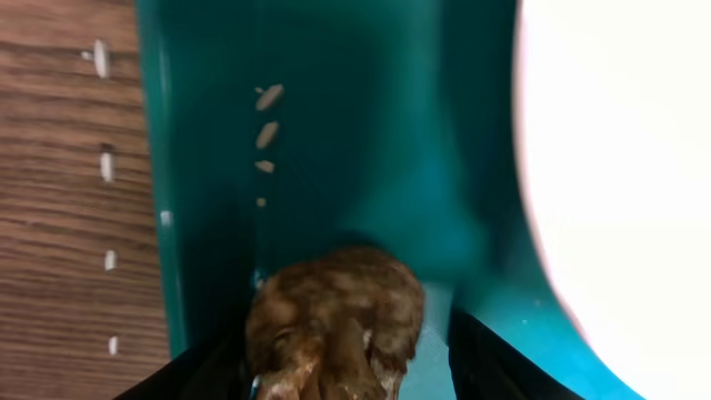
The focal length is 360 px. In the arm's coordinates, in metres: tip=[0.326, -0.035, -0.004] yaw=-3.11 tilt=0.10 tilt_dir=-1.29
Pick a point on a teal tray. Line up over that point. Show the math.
Teal tray: at (391, 153)
Going straight down, the gripper lands at: (353, 320)
Gap right in the image ≈ 0.008 m
Gap up in the image ≈ 0.047 m
Image right, in the arm's axes = (cos(yaw), sin(yaw)) = (cos(-3.11), sin(-3.11)) = (-1.000, -0.032)
Image up, in the arm's axes = (-sin(yaw), cos(yaw)) = (0.032, -1.000)
Move = gap right × image right + gap up × image up = 0.008 × (-1.000, -0.032) + 0.047 × (0.032, -1.000) = (-0.006, -0.047) m
Target = tip + move = (0.326, -0.035) + (-0.006, -0.047) = (0.320, -0.082) m
Length of the move = √((-0.006)² + (-0.047)²) = 0.047 m
Lined up already (within 0.02 m)? 0.047 ≥ 0.02, so no
